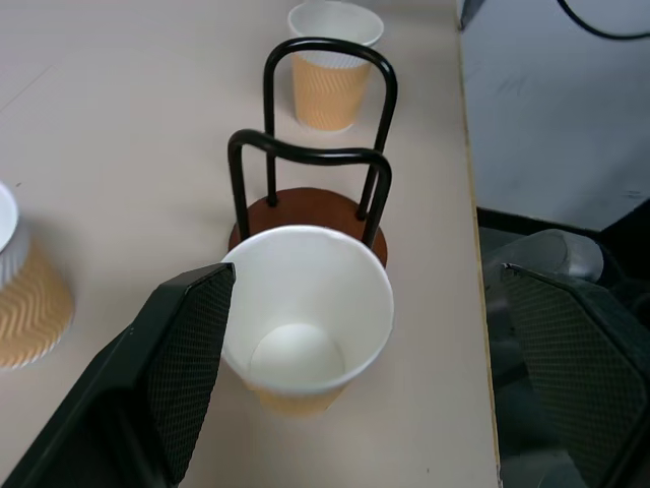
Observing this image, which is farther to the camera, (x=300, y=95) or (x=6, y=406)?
(x=300, y=95)

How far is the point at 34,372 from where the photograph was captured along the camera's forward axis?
219 mm

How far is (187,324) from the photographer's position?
0.239 feet

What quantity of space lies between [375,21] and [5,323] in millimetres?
337

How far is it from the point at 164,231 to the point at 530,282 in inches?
9.59

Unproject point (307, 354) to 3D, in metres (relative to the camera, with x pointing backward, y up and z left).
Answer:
(-0.222, -0.060, 0.010)

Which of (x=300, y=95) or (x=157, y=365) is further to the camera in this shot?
(x=300, y=95)

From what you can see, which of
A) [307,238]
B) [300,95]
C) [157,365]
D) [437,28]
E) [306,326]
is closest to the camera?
[157,365]

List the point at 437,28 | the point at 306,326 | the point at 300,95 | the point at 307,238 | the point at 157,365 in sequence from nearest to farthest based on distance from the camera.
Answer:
1. the point at 157,365
2. the point at 307,238
3. the point at 306,326
4. the point at 300,95
5. the point at 437,28

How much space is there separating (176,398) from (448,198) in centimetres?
28.6

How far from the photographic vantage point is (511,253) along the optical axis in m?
0.44

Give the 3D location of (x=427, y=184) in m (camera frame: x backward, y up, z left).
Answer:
(-0.324, 0.050, -0.082)

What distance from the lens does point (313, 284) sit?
20.6 centimetres

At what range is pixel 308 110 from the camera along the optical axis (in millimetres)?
341

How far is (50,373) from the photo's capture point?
219 millimetres

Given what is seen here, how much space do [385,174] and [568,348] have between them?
10.5 centimetres

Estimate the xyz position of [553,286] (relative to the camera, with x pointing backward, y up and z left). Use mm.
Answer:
(-82, -8, -47)

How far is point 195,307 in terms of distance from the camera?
7.7 centimetres

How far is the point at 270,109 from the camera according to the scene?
222 millimetres

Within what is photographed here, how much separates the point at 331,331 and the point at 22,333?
6.10 inches

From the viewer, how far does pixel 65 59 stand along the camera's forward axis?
1.227 feet

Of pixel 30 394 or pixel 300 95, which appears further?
pixel 300 95

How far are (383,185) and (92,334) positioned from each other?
0.19 meters
